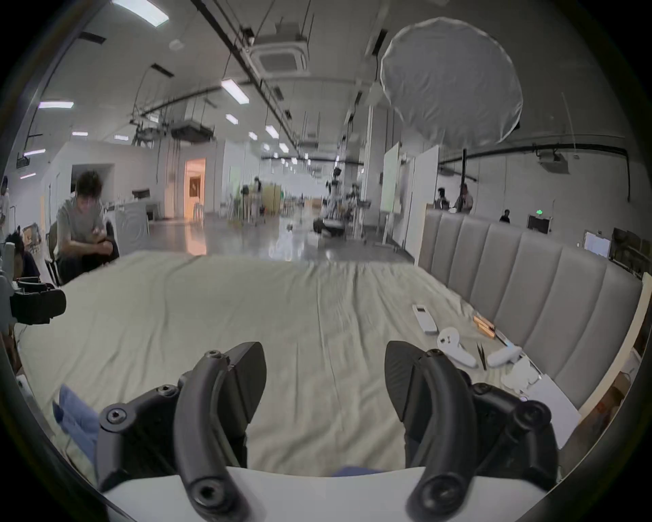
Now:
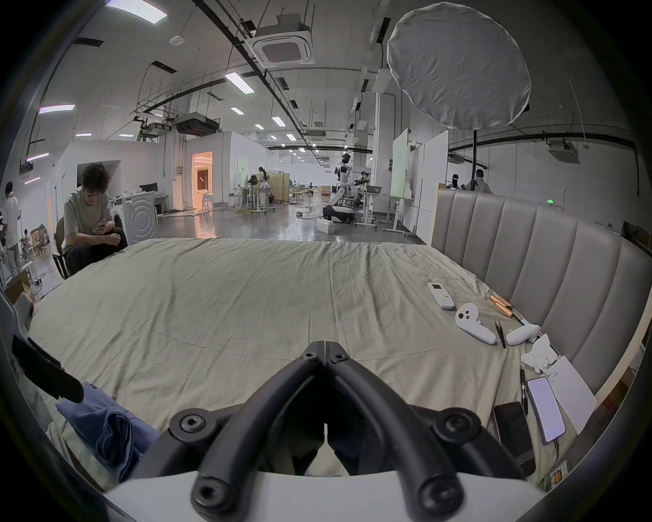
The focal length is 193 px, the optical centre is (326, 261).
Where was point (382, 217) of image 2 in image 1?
[371, 230]
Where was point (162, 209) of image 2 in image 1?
[153, 216]
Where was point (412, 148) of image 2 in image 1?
[402, 162]
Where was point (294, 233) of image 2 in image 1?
[284, 247]
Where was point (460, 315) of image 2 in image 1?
[442, 340]
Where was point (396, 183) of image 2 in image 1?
[386, 197]
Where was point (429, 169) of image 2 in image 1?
[419, 184]
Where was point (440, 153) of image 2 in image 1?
[430, 169]
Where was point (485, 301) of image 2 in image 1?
[469, 323]
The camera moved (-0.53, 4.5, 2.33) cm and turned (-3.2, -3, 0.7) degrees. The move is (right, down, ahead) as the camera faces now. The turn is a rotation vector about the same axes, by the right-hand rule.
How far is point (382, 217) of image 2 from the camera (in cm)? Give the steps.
Same point in image 1: (371, 230)
Lens distortion: small
Corrected for the turn = (371, 230) rotated by (3.2, 3, -0.7) degrees = (382, 218)
Disparity in y = 218 − 217 = 1 px, too small to triangulate
Depth ≈ 517.2 cm
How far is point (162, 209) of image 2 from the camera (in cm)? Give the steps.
Same point in image 1: (153, 216)
Lens distortion: too large to triangulate
Depth ≈ 516.2 cm
